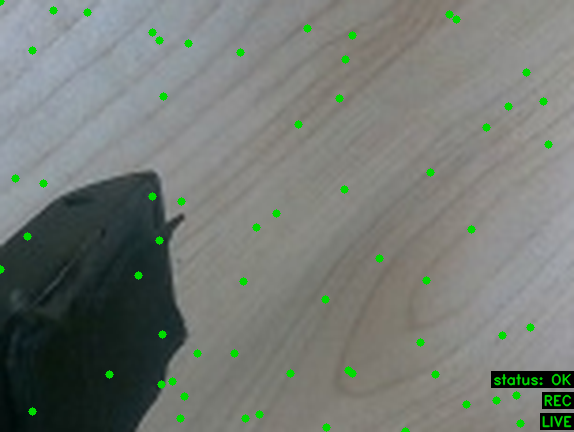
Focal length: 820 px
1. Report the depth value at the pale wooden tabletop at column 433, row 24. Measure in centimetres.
Roughly 18.5 centimeters
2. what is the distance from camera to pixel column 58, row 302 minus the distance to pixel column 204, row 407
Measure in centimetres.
Roughly -10.6 centimeters
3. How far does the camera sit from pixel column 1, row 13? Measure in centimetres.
Roughly 19.4 centimeters
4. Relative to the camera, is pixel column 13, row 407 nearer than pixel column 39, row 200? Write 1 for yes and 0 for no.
1
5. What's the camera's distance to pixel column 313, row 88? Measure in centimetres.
Roughly 18.7 centimeters
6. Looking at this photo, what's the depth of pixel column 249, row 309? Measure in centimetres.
Roughly 18.6 centimeters
